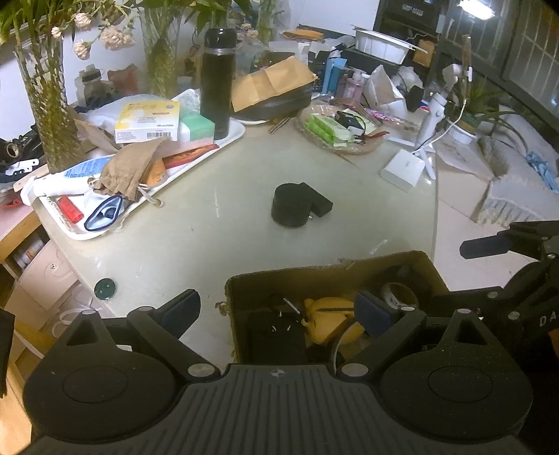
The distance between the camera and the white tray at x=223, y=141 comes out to 20 inches.
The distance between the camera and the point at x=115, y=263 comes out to 12 inches.
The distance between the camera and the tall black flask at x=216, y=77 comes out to 17 inches.
